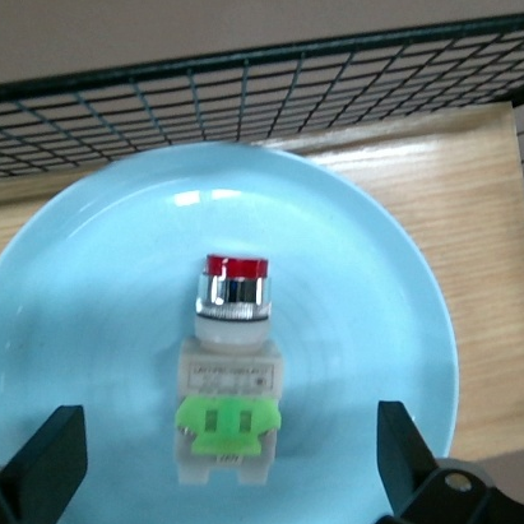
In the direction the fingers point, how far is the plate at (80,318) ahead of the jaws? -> 1.3in
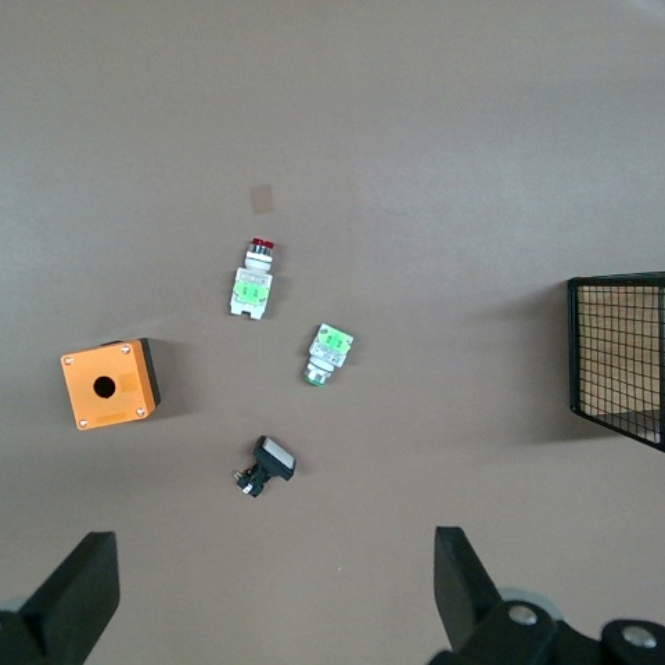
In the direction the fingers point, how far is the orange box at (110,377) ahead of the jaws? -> 14.4in
